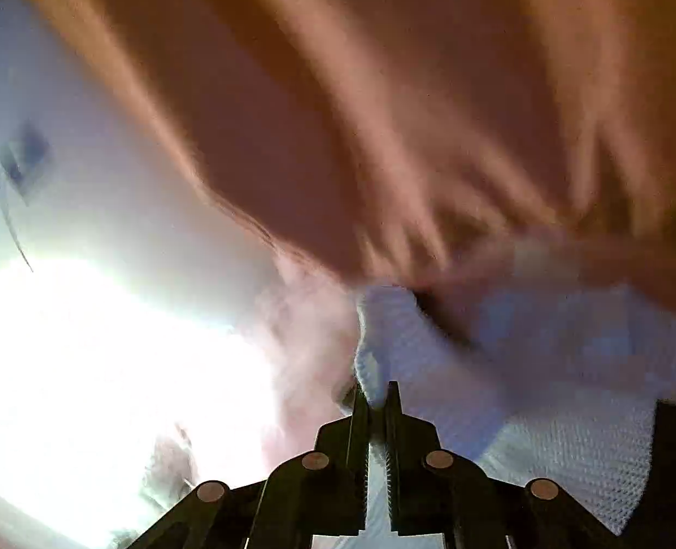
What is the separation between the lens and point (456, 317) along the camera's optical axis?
37.0 cm

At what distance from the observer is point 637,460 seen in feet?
0.465

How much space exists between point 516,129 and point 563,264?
0.176 metres

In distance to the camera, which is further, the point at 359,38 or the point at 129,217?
the point at 129,217

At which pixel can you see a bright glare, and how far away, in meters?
[103,392], 0.613 meters

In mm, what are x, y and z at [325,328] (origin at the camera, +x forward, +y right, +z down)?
(524, -20, 85)

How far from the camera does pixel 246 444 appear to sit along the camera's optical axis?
47.0 centimetres

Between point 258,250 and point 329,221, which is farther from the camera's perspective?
point 258,250

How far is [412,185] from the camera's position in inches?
10.61

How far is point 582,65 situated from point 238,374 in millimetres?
682

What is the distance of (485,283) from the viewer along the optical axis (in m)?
0.360

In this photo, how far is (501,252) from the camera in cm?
32.0

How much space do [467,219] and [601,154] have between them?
136mm

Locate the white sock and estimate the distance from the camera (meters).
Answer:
(565, 386), 0.234 meters

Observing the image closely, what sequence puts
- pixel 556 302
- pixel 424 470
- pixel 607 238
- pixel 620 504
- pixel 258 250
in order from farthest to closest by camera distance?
1. pixel 258 250
2. pixel 556 302
3. pixel 607 238
4. pixel 620 504
5. pixel 424 470

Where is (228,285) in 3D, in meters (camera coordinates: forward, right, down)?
(0.659, -0.223, 0.018)

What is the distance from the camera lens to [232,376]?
637mm

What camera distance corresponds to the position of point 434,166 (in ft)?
0.797

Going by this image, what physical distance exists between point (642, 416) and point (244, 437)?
52.9 cm
